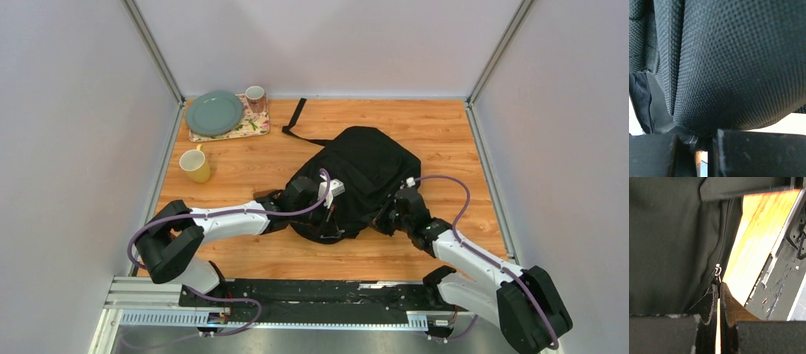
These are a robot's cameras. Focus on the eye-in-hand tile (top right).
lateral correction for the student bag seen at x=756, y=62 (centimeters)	right 2.6
